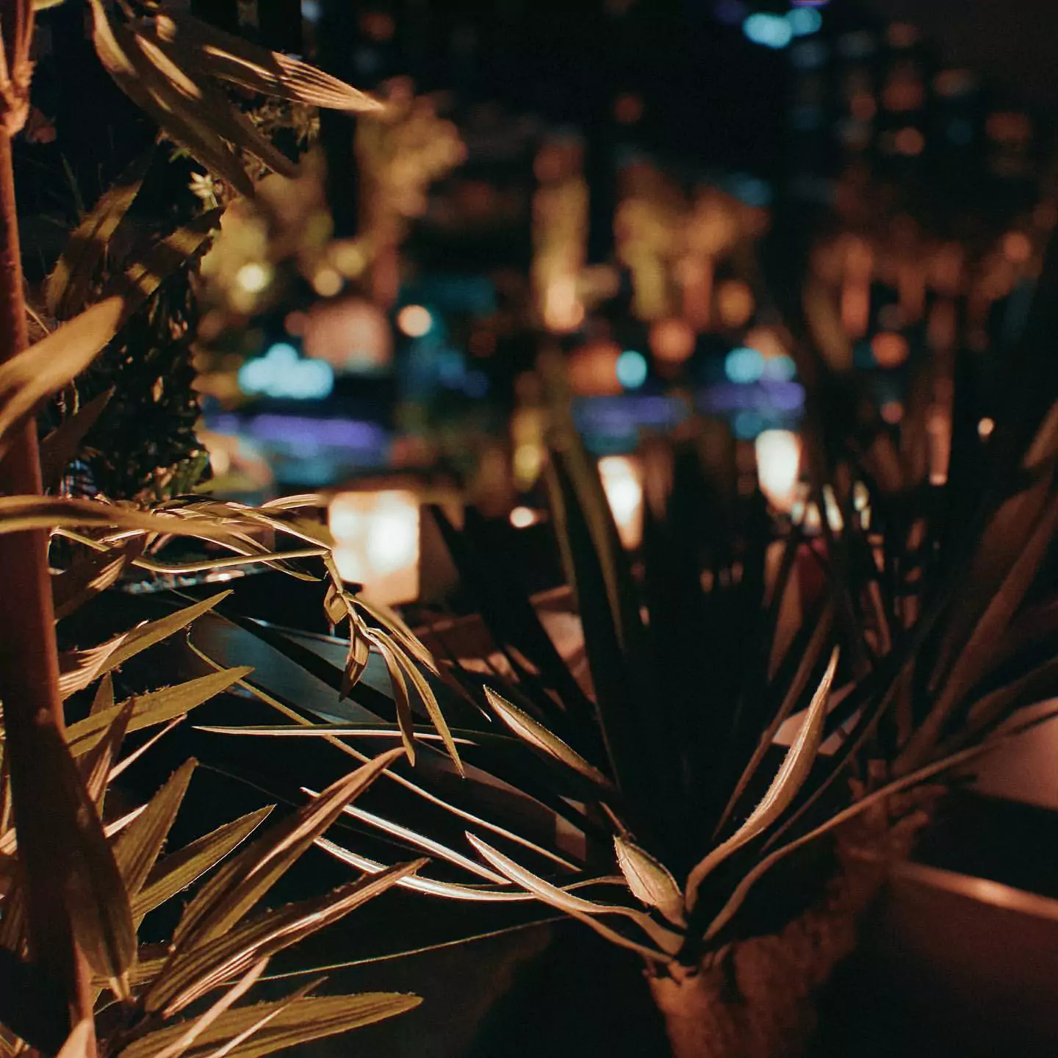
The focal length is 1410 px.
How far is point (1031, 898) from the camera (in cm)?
142.0
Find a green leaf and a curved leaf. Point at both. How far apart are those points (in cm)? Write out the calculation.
Green leaf: at (259, 942), depth ≈ 108.6 cm
Curved leaf: at (778, 786), depth ≈ 116.3 cm
Difference in the image plane ≈ 42.8 cm
Depth difference = 116.3 − 108.6 = 7.7 cm
Total distance = √(difference in the image plane² + depth difference²) = √(42.8² + 7.7²) = 43.5 cm
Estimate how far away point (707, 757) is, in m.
1.329
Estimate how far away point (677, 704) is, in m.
1.337
